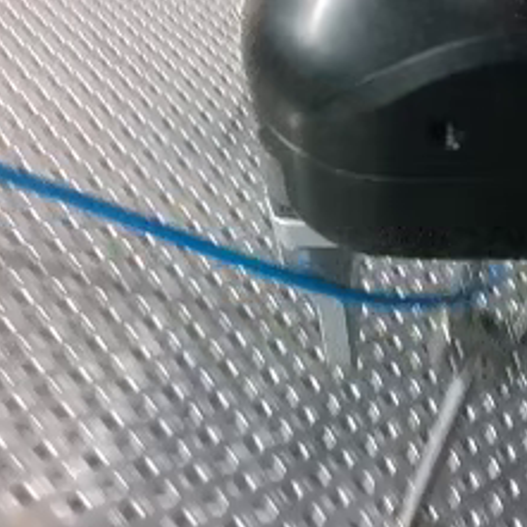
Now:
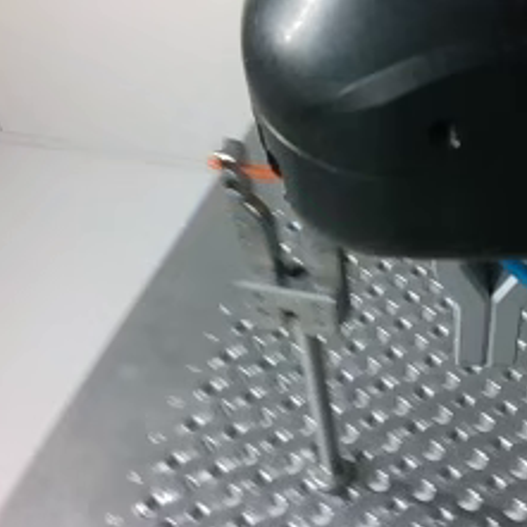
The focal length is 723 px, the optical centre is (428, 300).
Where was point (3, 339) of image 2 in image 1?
out of view
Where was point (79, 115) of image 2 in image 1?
out of view
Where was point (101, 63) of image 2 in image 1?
out of view
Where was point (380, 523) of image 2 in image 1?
out of view
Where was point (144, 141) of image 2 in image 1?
out of view
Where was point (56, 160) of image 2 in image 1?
out of view
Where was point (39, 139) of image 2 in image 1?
out of view
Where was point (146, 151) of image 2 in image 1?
out of view
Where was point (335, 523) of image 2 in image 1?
out of view
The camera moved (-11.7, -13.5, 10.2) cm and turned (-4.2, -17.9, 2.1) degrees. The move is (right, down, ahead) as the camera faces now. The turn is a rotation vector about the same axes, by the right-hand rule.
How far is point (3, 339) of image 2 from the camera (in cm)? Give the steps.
In image 1: out of view, so can't triangulate
Depth by eye ≈ 126.7 cm
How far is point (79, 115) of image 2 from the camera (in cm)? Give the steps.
In image 1: out of view, so can't triangulate
Depth by eye ≈ 155.0 cm
